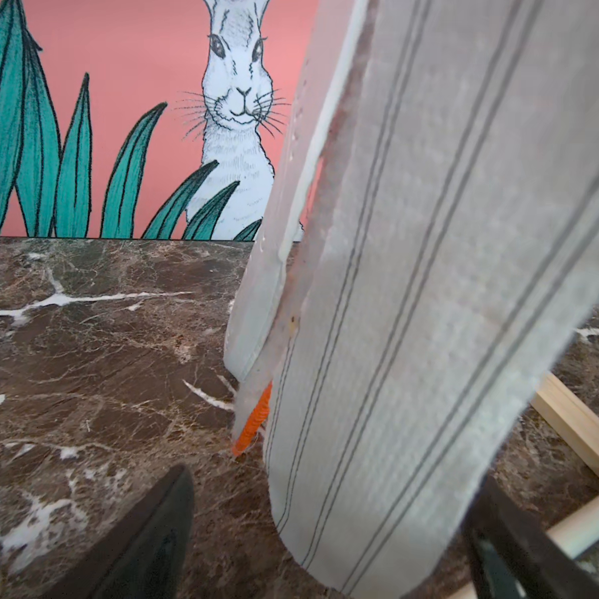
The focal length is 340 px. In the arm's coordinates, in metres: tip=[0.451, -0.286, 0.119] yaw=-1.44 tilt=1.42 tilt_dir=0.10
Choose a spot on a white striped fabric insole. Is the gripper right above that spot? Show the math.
White striped fabric insole: pixel (447, 258)
Going straight down, the gripper lands at: (286, 597)
Error right in the image ~ 0.010 m
Error up in the image ~ 0.000 m
Image right, in the arm's axes = (cos(yaw), sin(yaw)) = (cos(-1.44), sin(-1.44)) = (0.130, -0.991)
Image up, in the arm's axes = (-sin(yaw), cos(yaw)) = (0.991, 0.130)
Move = error right * image right + error up * image up = 0.010 * (0.130, -0.991) + 0.000 * (0.991, 0.130) = (0.001, -0.010) m
Target = tip + move = (0.451, -0.286) + (0.001, -0.010) = (0.452, -0.296) m
Length of the move = sqrt(0.001**2 + (-0.010)**2) = 0.010 m
Lined up (within 0.02 m)? 0.010 < 0.02, so yes
